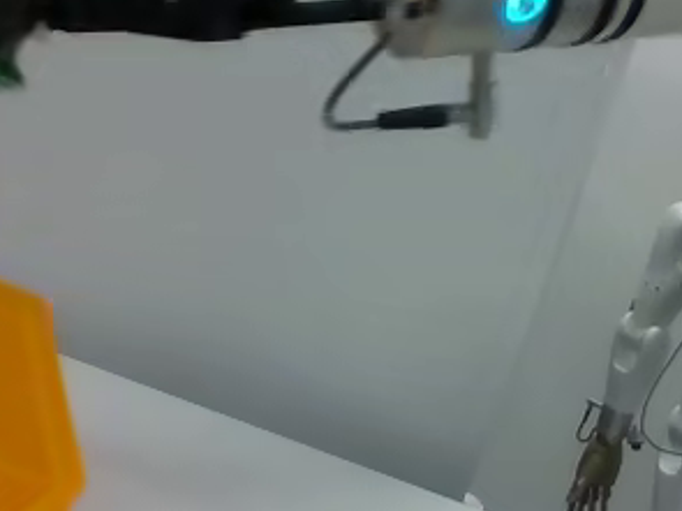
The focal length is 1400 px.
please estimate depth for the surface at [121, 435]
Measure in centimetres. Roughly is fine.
74 centimetres from the camera.
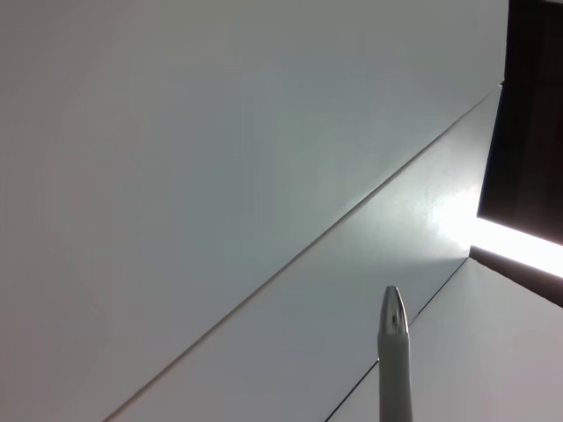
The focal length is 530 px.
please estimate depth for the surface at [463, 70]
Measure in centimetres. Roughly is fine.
78 centimetres from the camera.
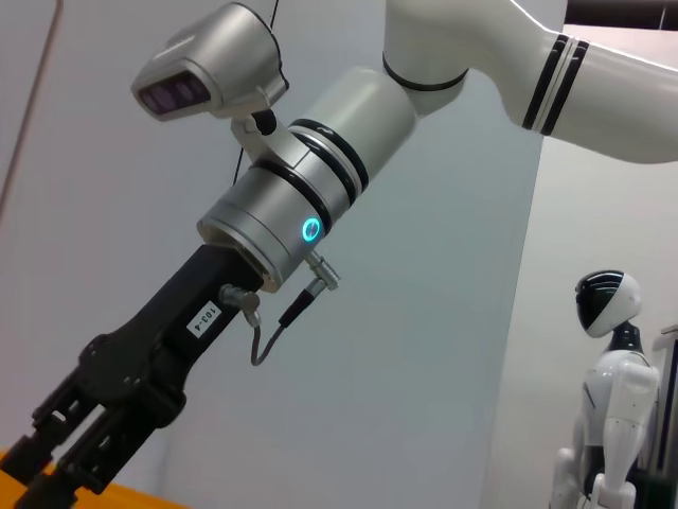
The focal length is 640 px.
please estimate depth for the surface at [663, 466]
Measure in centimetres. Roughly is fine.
177 centimetres from the camera.
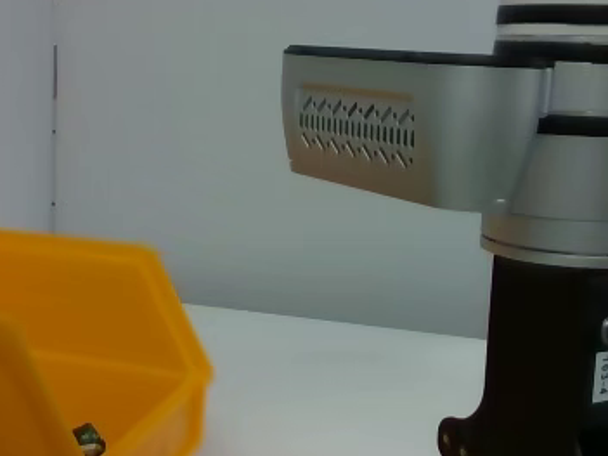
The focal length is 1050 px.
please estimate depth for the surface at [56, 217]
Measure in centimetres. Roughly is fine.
91 centimetres from the camera.
